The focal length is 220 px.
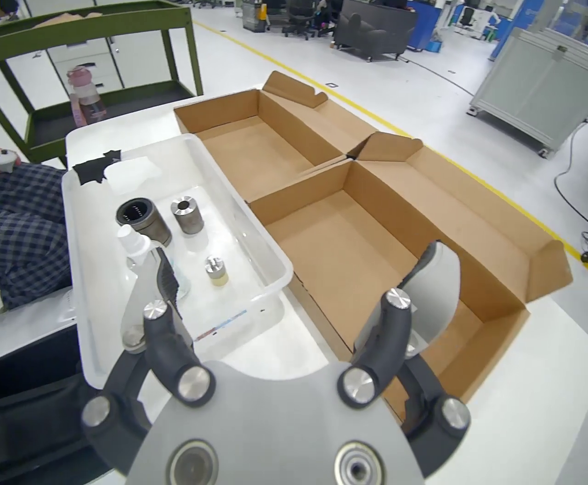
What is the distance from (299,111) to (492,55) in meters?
7.634

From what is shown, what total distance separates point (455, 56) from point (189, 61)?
17.629 ft

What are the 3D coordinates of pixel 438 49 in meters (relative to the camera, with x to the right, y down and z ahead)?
(3.292, -3.942, 4.255)

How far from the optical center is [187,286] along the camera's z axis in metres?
0.313

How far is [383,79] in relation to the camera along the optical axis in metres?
2.732

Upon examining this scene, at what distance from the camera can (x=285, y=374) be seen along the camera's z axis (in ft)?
0.840

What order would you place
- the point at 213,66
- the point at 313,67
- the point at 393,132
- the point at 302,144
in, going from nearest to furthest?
1. the point at 302,144
2. the point at 393,132
3. the point at 213,66
4. the point at 313,67

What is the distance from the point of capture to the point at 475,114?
92.24 inches

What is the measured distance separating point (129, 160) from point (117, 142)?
254mm

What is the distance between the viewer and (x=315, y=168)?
0.367 m

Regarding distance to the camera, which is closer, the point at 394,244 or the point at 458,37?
the point at 394,244

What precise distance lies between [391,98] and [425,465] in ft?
9.884

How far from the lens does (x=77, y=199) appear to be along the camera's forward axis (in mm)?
300

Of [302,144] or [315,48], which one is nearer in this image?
[302,144]

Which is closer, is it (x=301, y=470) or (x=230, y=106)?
(x=301, y=470)

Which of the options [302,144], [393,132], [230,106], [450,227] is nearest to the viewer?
[450,227]

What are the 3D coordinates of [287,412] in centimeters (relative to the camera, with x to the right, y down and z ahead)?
(0.1, 4.4, 5.2)

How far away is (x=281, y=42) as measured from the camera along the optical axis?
333.6 centimetres

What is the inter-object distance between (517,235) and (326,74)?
2969 millimetres

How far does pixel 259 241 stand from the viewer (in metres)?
0.267

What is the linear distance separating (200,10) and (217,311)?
23.248 ft

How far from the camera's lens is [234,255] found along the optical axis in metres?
0.346

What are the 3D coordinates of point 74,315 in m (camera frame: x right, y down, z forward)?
(-0.488, 0.188, 0.484)
